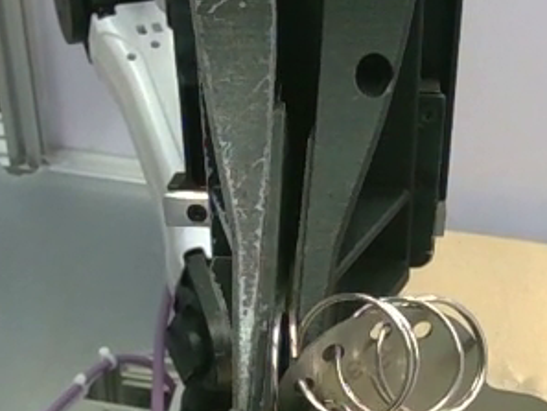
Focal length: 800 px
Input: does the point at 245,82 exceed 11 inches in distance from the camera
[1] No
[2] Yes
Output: 1
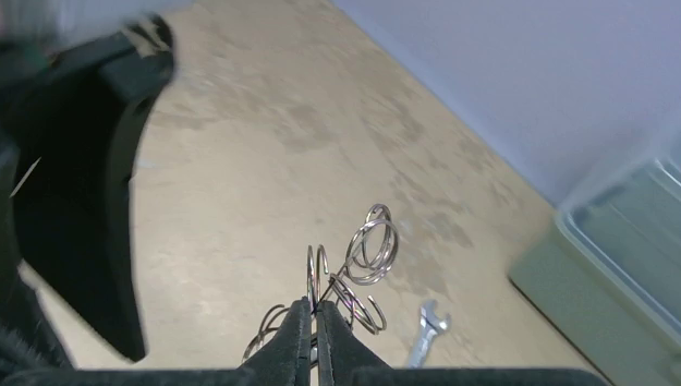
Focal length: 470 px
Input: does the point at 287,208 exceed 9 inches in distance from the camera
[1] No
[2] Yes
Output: 2
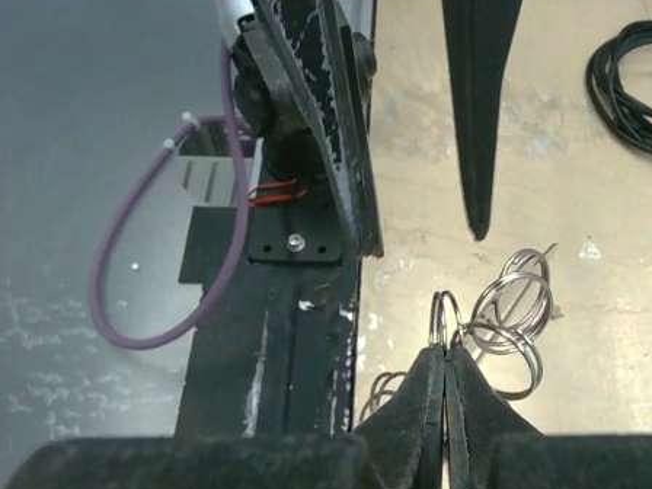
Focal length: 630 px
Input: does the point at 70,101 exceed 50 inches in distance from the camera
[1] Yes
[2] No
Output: 2
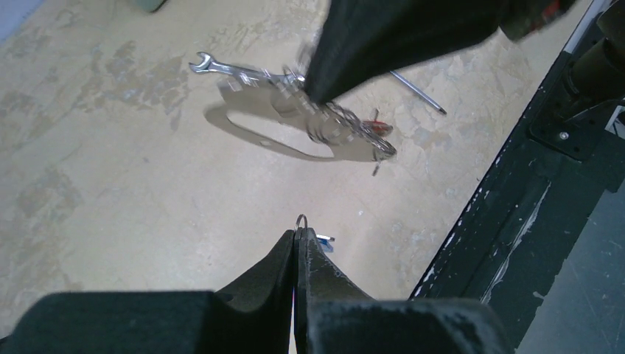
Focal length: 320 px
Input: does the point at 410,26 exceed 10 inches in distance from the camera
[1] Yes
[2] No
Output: 2
